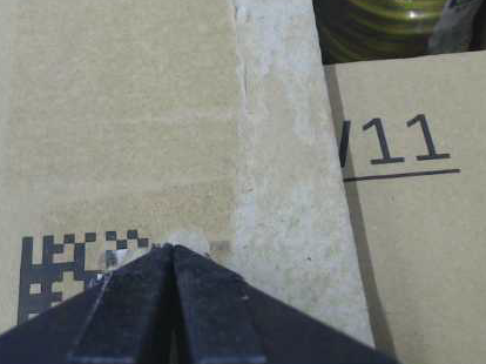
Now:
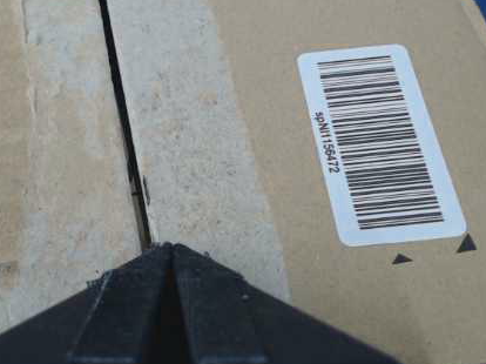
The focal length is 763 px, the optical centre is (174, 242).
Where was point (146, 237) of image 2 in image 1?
[358, 229]
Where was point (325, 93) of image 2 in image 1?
moved
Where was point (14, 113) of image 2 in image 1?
[223, 90]
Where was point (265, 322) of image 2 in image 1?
on the gripper
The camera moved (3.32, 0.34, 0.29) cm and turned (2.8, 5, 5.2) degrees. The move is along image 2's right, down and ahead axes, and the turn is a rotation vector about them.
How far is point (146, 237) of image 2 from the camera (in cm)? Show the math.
In image 1: (358, 229)
Lens distortion: small
With the camera's turn undone = (358, 229) rotated by (-2.8, -5, -5.2) degrees = (289, 253)
Disparity in x = 289 − 146 = 143 px
Pixels from centre = 289 − 174 = 115 px
Depth = (focal length × move right − pixels from centre × move ahead) / disparity = (763 × 3.32 − 115 × 0.29) / 143 = (2533.16 − 33.35) / 143 = 2499.81 / 143 = 17.5 cm
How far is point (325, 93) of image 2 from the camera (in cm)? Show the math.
In image 1: it moved, so can't triangulate
Depth by eye ≈ 18.8 cm
